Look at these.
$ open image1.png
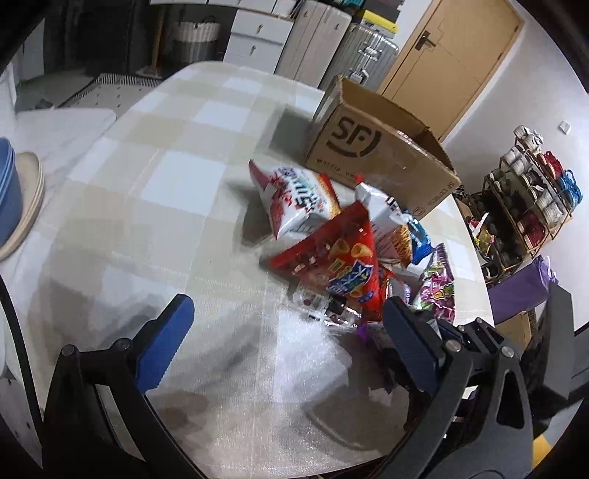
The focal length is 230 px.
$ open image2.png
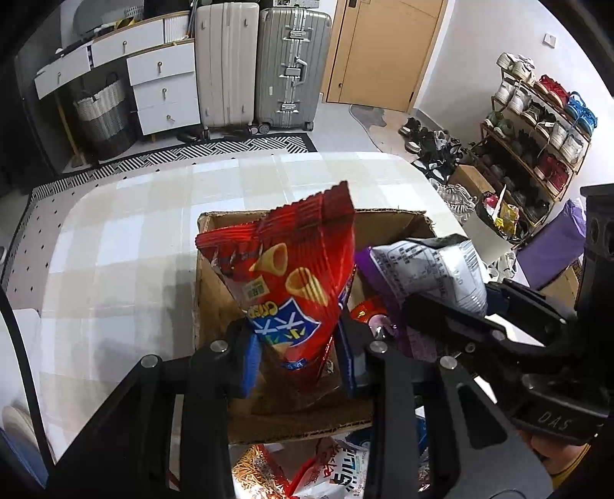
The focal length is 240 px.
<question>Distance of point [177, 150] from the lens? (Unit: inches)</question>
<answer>49.4 inches</answer>
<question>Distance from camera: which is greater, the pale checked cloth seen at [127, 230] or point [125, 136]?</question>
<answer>point [125, 136]</answer>
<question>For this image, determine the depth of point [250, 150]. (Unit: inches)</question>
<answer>52.0 inches</answer>
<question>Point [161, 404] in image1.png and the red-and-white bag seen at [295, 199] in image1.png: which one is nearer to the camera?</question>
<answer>point [161, 404] in image1.png</answer>
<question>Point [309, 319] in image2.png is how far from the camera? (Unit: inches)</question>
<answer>3.4 inches</answer>
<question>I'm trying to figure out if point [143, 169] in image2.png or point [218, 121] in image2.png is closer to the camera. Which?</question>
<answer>point [143, 169] in image2.png</answer>
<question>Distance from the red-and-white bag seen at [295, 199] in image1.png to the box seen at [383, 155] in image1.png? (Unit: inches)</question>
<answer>6.6 inches</answer>
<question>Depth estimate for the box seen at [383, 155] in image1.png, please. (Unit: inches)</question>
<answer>11.1 inches</answer>
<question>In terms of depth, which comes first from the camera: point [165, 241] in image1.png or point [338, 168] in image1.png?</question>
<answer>point [165, 241] in image1.png</answer>
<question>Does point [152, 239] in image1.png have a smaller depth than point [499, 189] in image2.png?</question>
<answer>yes</answer>
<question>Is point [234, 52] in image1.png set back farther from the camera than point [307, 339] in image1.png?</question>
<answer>yes</answer>
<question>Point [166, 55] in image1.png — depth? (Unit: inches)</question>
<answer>48.9 inches</answer>
